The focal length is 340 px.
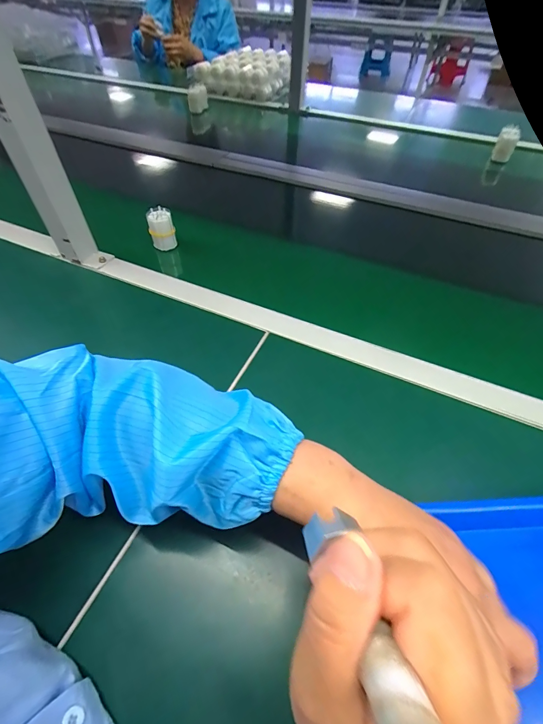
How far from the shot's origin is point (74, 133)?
3.464ft

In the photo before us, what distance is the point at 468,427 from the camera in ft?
1.36

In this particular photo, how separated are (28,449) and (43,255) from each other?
0.50 m

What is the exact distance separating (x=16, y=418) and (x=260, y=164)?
0.83 metres

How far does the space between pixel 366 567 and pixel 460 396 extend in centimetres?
35.7

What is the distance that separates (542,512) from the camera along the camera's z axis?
0.32 meters

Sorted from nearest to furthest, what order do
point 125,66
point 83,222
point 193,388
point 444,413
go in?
point 193,388 < point 444,413 < point 83,222 < point 125,66

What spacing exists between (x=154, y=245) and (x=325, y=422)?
41.7 centimetres

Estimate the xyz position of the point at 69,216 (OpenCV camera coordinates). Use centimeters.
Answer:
(-62.4, -44.9, 106.5)

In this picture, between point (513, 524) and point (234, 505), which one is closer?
point (234, 505)

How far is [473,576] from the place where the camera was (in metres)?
0.21

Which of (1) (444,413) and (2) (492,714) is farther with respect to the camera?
(1) (444,413)

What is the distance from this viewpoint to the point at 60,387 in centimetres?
23.8

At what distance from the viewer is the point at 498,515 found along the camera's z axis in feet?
1.03

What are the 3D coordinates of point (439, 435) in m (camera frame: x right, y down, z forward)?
(0.207, 0.090, 0.424)

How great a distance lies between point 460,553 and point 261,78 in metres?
1.44

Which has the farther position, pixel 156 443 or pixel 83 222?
pixel 83 222

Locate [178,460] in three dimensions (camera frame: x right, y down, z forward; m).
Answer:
(-0.061, 0.065, 0.226)

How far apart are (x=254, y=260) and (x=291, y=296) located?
17.3 cm

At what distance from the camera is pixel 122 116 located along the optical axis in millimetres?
1933

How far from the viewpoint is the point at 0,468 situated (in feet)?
0.67

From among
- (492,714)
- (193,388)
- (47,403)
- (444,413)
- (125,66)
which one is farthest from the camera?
(125,66)

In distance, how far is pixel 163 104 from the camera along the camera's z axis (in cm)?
157.2
